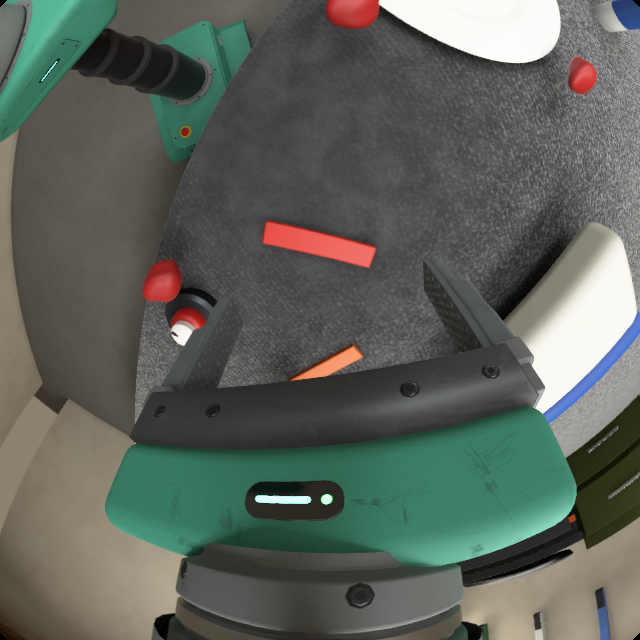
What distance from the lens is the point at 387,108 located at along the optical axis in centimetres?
24.6

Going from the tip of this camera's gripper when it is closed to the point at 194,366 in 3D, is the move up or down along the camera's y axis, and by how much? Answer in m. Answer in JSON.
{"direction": "down", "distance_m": 0.036}

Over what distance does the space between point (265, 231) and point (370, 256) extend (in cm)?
14.3

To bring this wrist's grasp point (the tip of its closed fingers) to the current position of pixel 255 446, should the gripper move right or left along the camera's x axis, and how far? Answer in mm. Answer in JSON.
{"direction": "left", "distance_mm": 19}

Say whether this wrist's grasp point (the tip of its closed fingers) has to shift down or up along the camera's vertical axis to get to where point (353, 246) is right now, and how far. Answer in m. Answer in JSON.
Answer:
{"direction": "up", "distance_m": 0.081}

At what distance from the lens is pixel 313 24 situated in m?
0.181

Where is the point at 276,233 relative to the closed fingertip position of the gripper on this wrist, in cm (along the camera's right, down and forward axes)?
(-6.1, -9.7, 18.3)

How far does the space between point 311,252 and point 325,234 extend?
0.031 metres

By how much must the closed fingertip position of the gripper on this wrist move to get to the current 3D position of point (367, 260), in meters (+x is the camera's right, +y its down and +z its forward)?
(0.060, -0.065, 0.202)

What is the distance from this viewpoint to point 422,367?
62mm

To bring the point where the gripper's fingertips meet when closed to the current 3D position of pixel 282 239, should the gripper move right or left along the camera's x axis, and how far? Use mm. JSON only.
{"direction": "left", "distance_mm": 53}

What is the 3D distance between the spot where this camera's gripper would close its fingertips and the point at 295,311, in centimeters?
26.7

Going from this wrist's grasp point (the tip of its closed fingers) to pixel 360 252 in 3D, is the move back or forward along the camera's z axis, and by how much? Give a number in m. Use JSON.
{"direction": "forward", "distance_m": 0.196}

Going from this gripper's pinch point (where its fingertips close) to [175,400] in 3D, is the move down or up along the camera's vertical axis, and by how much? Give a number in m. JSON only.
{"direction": "down", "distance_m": 0.040}

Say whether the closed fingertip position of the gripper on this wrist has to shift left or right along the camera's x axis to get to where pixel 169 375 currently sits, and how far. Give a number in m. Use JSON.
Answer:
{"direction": "left", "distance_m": 0.070}

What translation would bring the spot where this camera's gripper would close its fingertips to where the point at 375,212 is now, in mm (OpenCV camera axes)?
(68, -123, 173)

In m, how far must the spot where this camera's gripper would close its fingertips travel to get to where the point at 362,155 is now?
0.231

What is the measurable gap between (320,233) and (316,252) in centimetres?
2.7

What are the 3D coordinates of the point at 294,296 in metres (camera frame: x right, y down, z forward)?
(-0.038, -0.035, 0.400)

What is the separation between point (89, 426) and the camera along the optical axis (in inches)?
87.68
